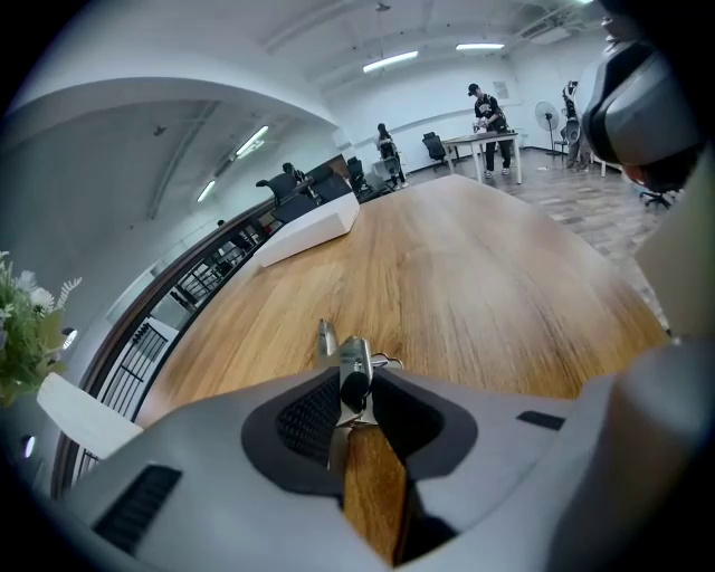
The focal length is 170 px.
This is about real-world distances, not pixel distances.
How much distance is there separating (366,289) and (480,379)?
156mm

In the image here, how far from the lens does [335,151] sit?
4.197 m

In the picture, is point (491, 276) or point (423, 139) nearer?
point (491, 276)

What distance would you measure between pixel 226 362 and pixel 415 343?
291 millimetres

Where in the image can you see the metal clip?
(354, 361)

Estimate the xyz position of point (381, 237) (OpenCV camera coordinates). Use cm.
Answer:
(5.0, -9.5, 32.0)

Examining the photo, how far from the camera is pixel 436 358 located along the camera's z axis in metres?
0.120

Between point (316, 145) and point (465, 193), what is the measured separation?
5.600 metres

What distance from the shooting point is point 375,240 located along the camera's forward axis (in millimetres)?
317

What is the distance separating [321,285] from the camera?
0.908 ft

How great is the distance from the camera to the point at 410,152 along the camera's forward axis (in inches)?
156.95

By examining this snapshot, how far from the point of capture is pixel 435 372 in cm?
11.1

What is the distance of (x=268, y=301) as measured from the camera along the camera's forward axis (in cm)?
31.8

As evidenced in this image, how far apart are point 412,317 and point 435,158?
537.7 cm

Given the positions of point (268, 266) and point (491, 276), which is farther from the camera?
point (268, 266)

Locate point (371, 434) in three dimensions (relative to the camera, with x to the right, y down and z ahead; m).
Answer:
(0.011, 0.107, 0.099)

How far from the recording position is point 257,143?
3.386 meters

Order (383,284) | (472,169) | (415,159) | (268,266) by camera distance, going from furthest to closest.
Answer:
(415,159), (472,169), (268,266), (383,284)
